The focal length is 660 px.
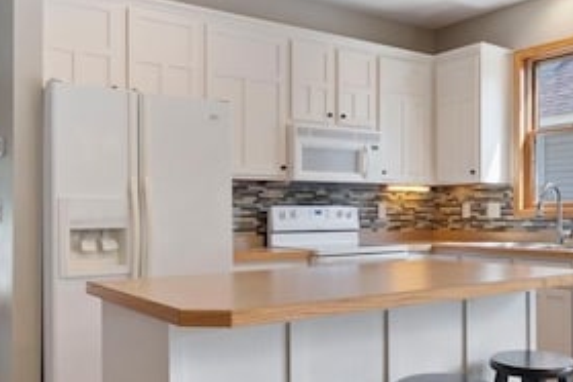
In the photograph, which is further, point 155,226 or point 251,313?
point 155,226

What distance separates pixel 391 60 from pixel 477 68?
0.65 meters

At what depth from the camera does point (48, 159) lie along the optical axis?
3070 millimetres

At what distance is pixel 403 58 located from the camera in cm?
497

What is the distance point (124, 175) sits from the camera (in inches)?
126

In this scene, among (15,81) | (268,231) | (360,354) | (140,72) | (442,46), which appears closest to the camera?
(360,354)

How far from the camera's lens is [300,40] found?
4.52 meters

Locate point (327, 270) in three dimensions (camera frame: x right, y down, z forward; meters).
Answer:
(0.16, 0.29, 2.43)

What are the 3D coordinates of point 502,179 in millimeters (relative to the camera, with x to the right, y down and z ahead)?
(1600, -84, 4715)

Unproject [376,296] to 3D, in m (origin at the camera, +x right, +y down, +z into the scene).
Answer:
(0.24, 0.27, 1.68)

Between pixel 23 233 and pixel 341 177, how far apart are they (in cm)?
222

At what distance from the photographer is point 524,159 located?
468cm

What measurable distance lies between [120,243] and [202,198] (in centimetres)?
45

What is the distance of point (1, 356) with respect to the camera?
131 inches

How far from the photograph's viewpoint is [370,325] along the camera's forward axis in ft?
6.62

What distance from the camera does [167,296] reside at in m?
1.68

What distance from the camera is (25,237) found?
3.13 meters

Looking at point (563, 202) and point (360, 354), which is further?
point (563, 202)

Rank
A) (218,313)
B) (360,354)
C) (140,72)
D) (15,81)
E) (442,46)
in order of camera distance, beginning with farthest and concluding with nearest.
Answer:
(442,46) > (140,72) > (15,81) > (360,354) > (218,313)

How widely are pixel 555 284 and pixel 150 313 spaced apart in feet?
4.06

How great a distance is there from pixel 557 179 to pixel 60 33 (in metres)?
3.25

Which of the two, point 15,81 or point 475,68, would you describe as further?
point 475,68

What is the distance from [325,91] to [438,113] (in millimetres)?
1005
